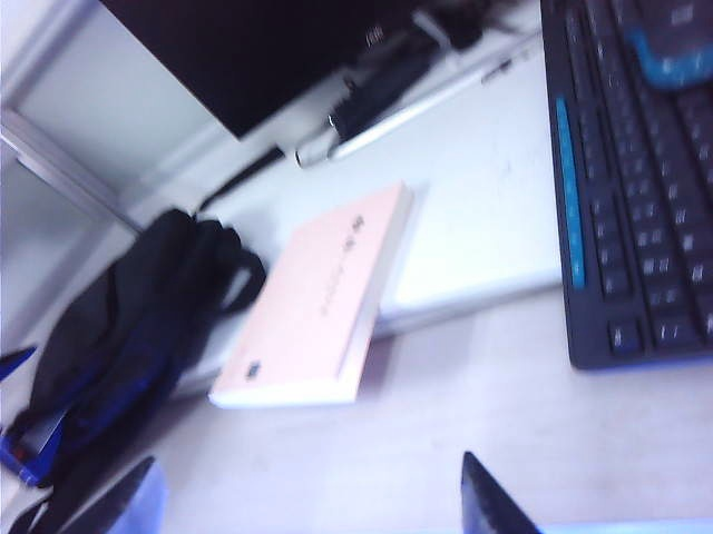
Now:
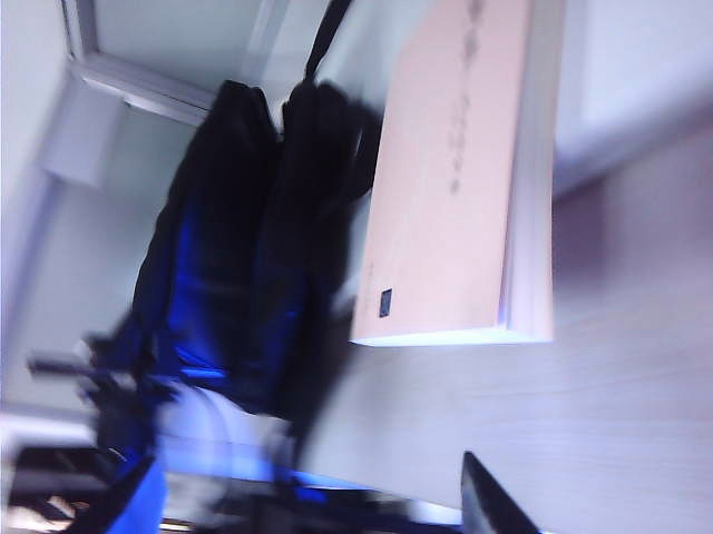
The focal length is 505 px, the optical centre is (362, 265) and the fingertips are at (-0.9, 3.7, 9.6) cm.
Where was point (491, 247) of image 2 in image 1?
[339, 344]
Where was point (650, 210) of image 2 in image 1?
[414, 357]
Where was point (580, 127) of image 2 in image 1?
[392, 301]
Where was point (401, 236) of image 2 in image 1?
[276, 332]
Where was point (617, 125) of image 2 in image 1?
[410, 306]
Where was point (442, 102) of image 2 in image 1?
[325, 266]
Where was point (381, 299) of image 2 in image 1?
[249, 366]
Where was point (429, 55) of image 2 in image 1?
[321, 238]
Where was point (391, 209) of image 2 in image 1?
[270, 317]
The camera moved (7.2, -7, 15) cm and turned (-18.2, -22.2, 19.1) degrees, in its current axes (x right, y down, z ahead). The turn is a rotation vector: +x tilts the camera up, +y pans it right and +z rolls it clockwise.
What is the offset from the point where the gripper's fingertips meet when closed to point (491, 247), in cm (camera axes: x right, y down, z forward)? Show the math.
In image 1: (339, 344)
Lens distortion: small
Corrected for the turn = (339, 344) rotated by (18.2, 22.2, -19.1) degrees = (541, 152)
Parallax in y = 152 − 247 = -95 px
Pixels from centre = 152 − 265 = -113 px
Depth = (focal length × move down − pixels from centre × move ahead) ÷ parallax = (505 × (-7) − (-113) × 15) ÷ (-95) = (-3535 − (-1695)) ÷ (-95) = -1840 ÷ (-95) = 19.4 cm
Right of the camera = (x − centre x) × depth ÷ focal length = (491 − 362) × 19.4 ÷ 505 = 5.0 cm
Down from the camera = (y − centre y) × depth ÷ focal length = (247 − 265) × 19.4 ÷ 505 = -0.7 cm
Offset = (right, down, depth) − fingertips = (5.0, -0.7, 19.4) − (-0.9, 3.7, 9.6) = (5.9, -4.4, 9.8) cm
If I closed now, would that point be between the fingertips? no
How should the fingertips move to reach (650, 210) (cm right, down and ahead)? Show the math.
In image 1: (414, 357)
Lens distortion: small
Corrected for the turn = (414, 357) rotated by (18.2, 22.2, -19.1) degrees = (633, 136)
Parallax in y = 136 − 210 = -74 px
Pixels from centre = 136 − 265 = -129 px
Depth = (focal length × move down − pixels from centre × move ahead) ÷ parallax = (505 × (-7) − (-129) × 15) ÷ (-74) = (-3535 − (-1935)) ÷ (-74) = -1600 ÷ (-74) = 21.6 cm
Right of the camera = (x − centre x) × depth ÷ focal length = (650 − 362) × 21.6 ÷ 505 = 12.3 cm
Down from the camera = (y − centre y) × depth ÷ focal length = (210 − 265) × 21.6 ÷ 505 = -2.4 cm
Offset = (right, down, depth) − fingertips = (12.3, -2.4, 21.6) − (-0.9, 3.7, 9.6) = (13.2, -6.1, 12.0) cm
If I closed now, would that point be between the fingertips? no
